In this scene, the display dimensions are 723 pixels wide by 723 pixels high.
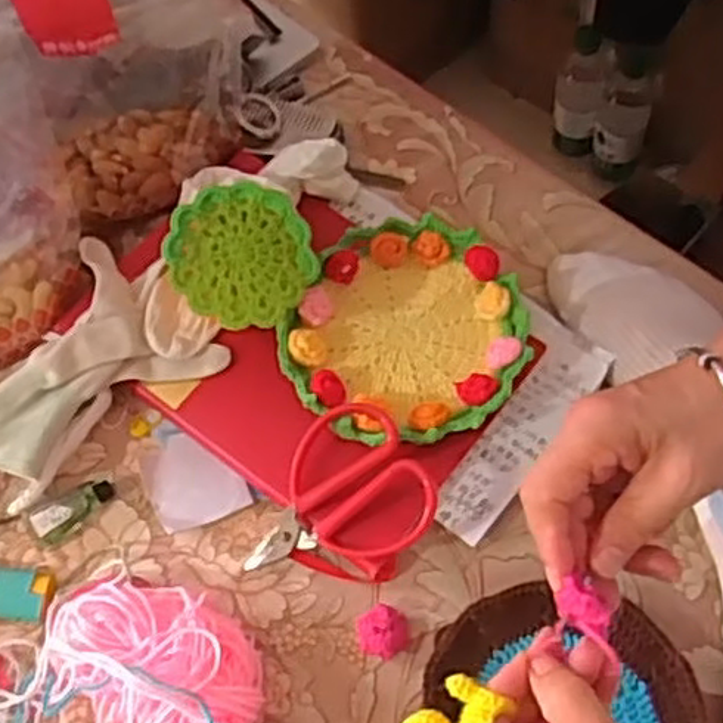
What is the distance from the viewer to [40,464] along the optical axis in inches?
21.14

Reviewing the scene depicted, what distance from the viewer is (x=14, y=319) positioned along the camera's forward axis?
1.888 ft

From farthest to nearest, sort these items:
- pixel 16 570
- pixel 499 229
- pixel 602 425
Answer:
pixel 499 229 → pixel 16 570 → pixel 602 425

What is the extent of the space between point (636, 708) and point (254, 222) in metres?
0.337

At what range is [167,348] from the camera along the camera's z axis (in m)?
0.564

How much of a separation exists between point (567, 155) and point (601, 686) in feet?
3.512

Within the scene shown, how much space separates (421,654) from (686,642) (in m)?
0.145

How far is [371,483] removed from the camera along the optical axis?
517 mm

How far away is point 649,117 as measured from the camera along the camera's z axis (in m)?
1.196

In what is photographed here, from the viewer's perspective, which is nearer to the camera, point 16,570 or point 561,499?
point 561,499

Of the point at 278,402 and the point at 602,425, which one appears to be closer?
the point at 602,425

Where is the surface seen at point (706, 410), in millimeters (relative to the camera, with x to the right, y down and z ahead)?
(141, 20, 379)

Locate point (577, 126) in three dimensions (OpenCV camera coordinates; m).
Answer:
(0.289, -0.315, 1.239)

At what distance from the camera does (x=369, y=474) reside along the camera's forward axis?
0.520 metres

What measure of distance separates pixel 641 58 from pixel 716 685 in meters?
0.775

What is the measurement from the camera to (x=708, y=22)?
3.387 ft

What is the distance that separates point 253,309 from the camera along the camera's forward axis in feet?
1.726

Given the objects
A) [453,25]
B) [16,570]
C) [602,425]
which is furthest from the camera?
[453,25]

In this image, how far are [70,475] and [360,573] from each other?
0.599 feet

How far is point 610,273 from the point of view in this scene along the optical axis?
60.7 centimetres

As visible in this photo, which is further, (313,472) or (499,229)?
(499,229)

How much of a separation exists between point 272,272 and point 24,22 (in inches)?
6.95

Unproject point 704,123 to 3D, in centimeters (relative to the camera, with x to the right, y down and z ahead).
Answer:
(44.2, -30.7, 118.7)
